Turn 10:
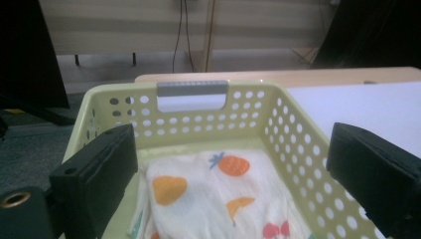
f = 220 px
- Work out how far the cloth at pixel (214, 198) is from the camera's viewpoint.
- 19.8 cm.
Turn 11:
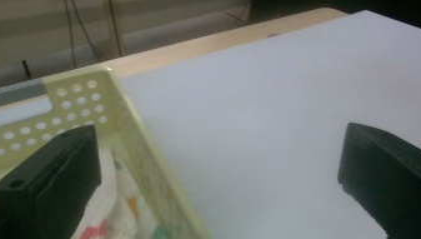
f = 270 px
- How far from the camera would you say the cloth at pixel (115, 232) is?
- 19.5 cm.
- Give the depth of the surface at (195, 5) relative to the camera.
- 161.9 cm.
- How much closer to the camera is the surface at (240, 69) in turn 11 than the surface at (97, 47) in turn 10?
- 81.0 cm.
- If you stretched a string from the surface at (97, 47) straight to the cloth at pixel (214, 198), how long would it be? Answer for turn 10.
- 133.0 cm.
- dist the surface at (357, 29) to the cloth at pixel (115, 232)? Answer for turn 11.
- 58.4 cm.
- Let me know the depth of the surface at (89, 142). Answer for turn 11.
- 8.5 cm.
